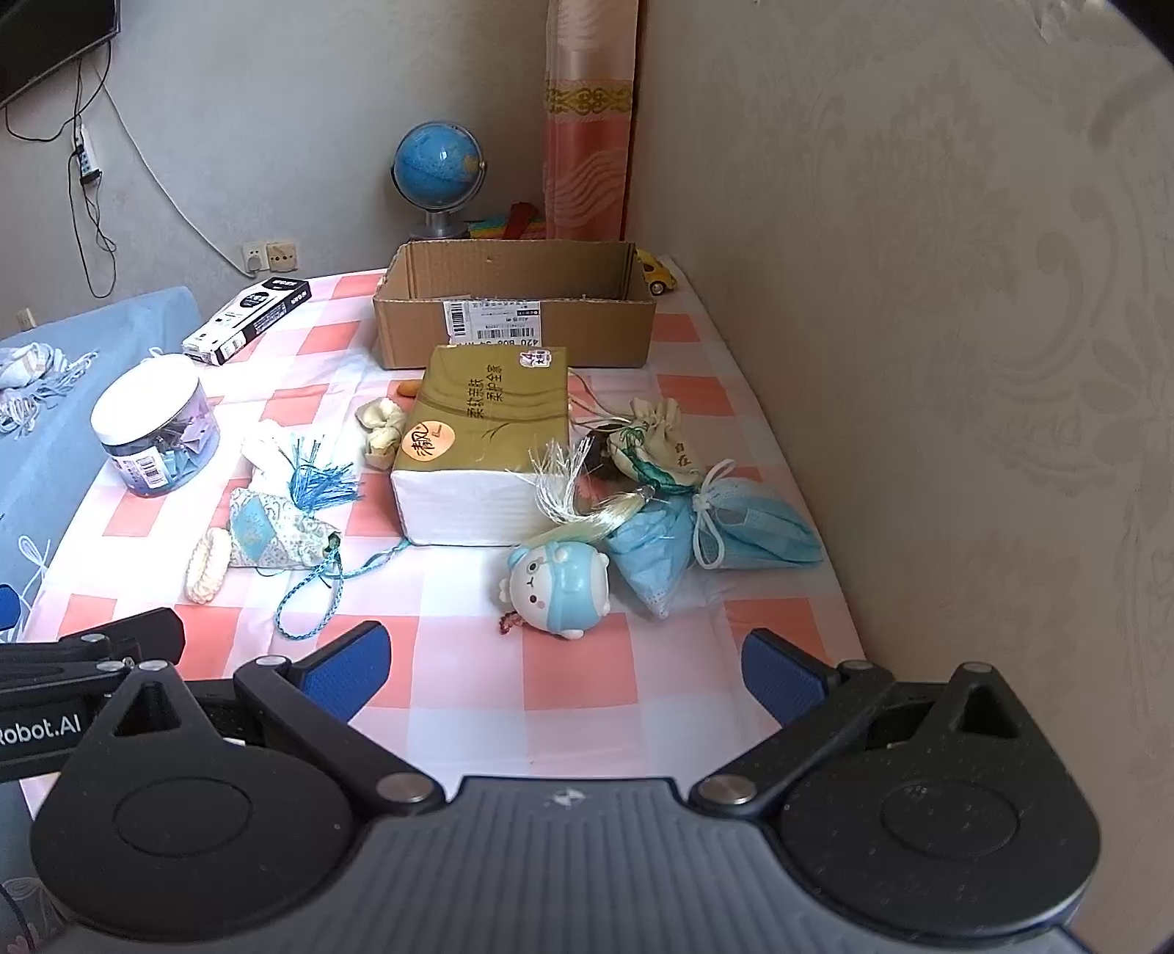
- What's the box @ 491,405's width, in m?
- Approximately 0.080 m.
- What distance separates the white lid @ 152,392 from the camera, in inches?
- I'd estimate 12.4 in.
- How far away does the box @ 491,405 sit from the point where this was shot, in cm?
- Looks like 31.3 cm.
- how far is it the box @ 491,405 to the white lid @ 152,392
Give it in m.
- It comes to 0.269 m.
